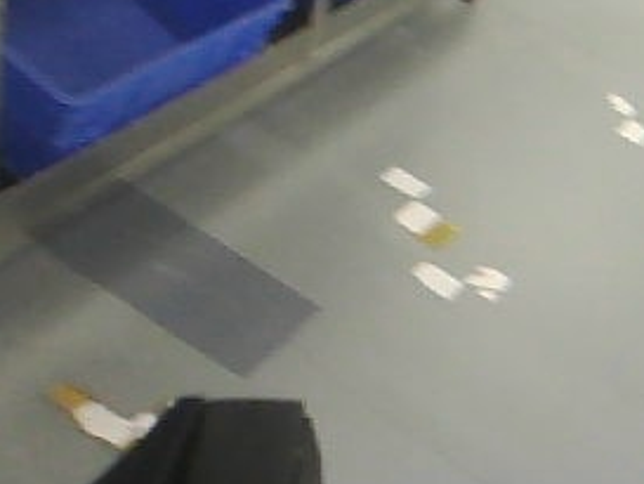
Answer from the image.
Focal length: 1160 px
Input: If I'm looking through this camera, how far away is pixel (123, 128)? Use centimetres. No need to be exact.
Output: Around 142 centimetres
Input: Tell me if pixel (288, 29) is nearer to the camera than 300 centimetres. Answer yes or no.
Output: Yes
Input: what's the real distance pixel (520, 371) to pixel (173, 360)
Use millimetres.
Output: Around 439 millimetres
